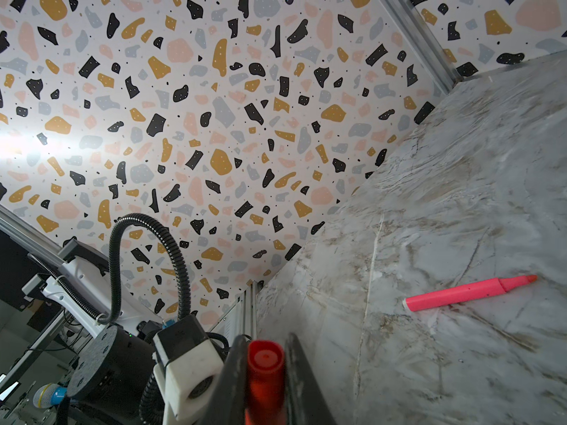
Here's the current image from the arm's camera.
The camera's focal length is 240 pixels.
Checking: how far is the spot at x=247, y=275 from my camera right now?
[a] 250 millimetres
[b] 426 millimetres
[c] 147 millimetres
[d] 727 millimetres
d
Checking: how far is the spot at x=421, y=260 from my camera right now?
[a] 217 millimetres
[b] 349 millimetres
b
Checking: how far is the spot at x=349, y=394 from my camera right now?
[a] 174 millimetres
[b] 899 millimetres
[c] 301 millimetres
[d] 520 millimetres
c
